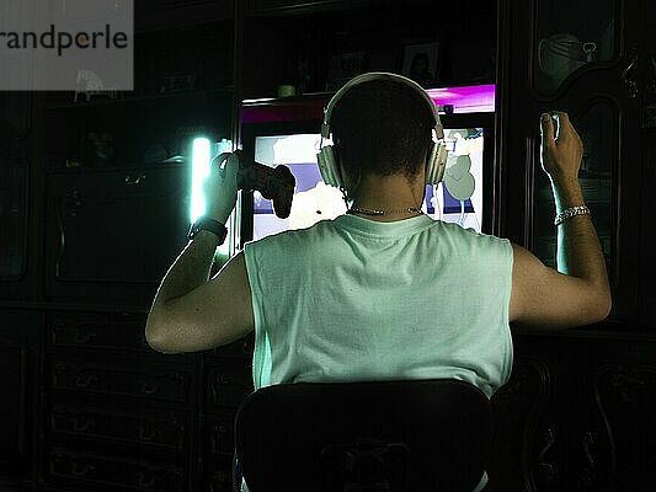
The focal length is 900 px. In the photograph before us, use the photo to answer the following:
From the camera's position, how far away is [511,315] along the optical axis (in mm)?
1135

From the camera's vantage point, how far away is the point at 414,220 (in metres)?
1.14

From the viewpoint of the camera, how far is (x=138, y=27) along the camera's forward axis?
11.4 feet

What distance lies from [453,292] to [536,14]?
1715mm

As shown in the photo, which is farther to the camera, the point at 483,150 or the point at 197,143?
the point at 197,143

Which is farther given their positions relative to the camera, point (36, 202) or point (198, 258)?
point (36, 202)

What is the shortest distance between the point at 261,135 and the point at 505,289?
2035 millimetres

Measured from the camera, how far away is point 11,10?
3700 millimetres

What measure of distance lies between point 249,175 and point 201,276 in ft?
0.67

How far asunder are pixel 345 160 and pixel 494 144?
1.54m

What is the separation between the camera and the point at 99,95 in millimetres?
3694

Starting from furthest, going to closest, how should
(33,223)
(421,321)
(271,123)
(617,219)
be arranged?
(33,223)
(271,123)
(617,219)
(421,321)

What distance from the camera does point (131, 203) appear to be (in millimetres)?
3318

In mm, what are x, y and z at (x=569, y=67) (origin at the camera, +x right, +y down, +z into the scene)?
(675, -501, 2535)

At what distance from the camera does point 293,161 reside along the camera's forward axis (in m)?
3.01

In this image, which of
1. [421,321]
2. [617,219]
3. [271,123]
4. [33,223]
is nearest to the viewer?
[421,321]

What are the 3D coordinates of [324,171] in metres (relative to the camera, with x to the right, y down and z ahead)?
(-0.01, -0.11, 1.28)

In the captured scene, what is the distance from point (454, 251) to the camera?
43.4 inches

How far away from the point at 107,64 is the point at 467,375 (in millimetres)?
3001

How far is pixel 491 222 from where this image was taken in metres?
2.65

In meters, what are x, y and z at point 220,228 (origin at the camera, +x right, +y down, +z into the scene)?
(-0.15, -0.02, 1.22)

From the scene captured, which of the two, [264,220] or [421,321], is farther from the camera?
[264,220]

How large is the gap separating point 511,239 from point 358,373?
5.28 feet
